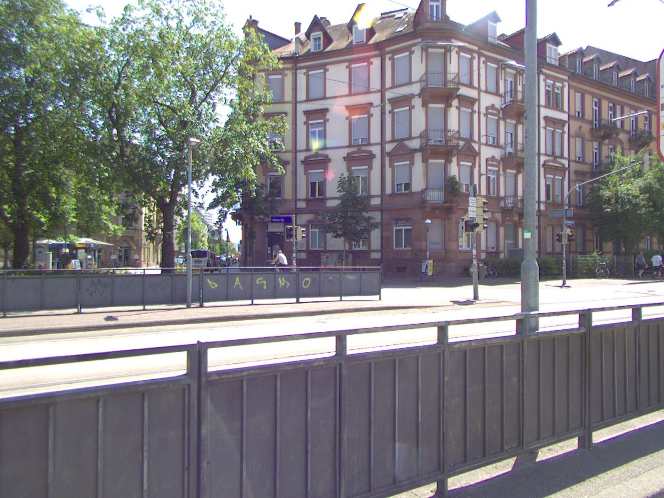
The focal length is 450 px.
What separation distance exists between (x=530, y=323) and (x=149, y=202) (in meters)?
16.7

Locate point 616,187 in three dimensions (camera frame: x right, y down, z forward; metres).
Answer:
(20.77, -4.34, 34.27)

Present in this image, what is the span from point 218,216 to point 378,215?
11154 millimetres

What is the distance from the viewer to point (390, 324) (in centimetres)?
931

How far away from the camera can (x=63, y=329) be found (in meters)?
8.16

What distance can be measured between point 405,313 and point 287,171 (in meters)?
24.7

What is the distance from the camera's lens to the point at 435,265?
30428mm

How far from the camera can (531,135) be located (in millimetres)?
3296

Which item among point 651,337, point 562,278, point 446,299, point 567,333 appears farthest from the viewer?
point 562,278

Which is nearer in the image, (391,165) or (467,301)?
(467,301)

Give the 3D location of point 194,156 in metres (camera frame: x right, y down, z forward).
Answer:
(-5.68, -3.67, 18.38)

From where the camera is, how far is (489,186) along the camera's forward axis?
34.1 metres

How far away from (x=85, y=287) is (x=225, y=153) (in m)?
7.51

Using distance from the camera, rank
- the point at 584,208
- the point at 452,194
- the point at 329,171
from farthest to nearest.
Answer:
1. the point at 584,208
2. the point at 329,171
3. the point at 452,194

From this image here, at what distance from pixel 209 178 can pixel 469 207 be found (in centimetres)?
1024

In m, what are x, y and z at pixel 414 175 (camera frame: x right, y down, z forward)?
(5.50, -4.76, 30.71)

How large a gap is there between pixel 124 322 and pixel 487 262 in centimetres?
2623

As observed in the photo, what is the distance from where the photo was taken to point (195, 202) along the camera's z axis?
19.1 metres

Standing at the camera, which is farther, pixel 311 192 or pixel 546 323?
pixel 311 192

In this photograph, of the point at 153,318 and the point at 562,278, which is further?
the point at 562,278

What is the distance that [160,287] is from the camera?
1103cm

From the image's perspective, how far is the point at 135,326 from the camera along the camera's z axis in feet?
28.6

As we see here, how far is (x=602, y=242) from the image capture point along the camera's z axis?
4144cm
